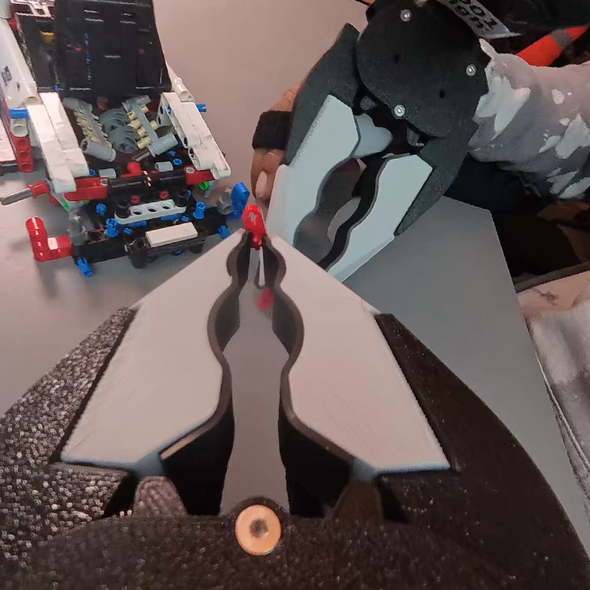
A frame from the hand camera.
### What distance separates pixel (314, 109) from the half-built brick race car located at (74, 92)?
12.4cm.

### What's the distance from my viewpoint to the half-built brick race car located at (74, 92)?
18.7cm.

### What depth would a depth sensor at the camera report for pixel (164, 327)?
8.9cm.

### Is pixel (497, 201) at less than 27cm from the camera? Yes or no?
No.

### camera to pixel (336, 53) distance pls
18.9cm.

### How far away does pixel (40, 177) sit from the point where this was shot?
21.0cm.

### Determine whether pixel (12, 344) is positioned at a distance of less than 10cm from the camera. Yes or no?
No.

